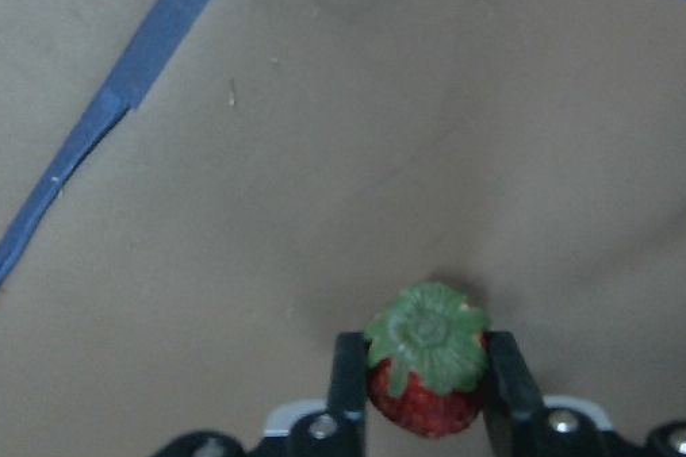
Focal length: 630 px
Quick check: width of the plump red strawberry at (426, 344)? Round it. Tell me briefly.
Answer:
Best guess: 3cm.
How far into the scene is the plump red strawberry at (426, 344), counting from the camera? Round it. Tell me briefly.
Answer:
It's roughly 14cm from the lens.
